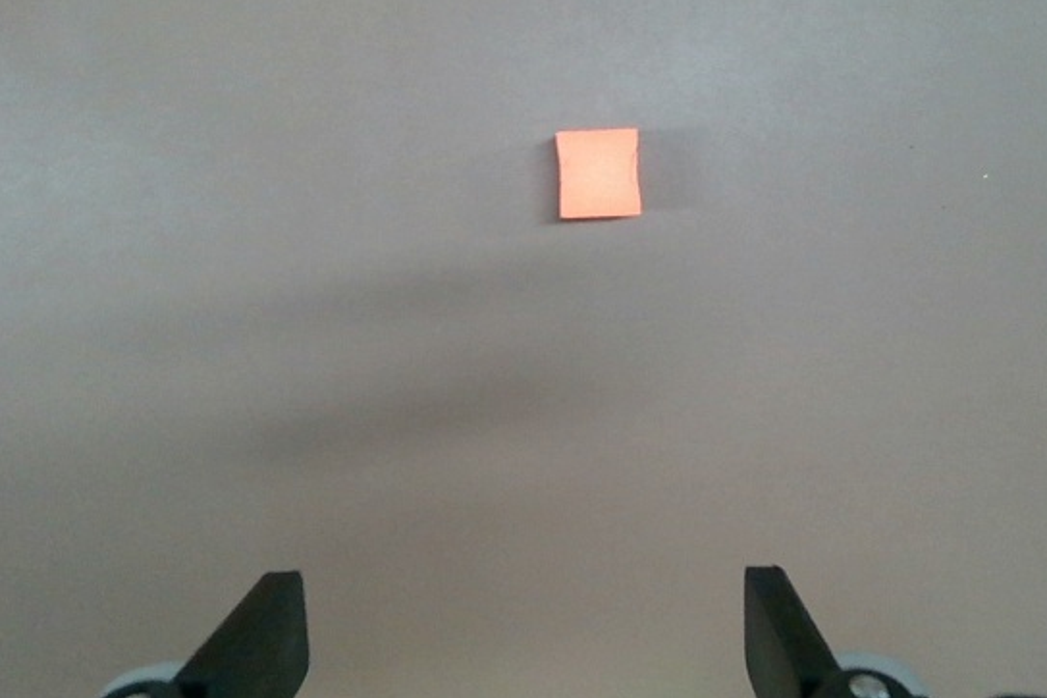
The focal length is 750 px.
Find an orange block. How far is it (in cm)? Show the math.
Position in the image: (600, 176)
Endpoints: (597, 130), (600, 219)
Size in the image = √((600 − 597)² + (219 − 130)²) = 89 px
True size ≈ 6.4 cm
Distance from the camera = focal length × true size / size in the image = 750 × 6.4 / 89 = 53.9 cm
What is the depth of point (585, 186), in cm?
55.0
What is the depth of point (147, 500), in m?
0.66
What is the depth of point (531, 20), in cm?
58.3
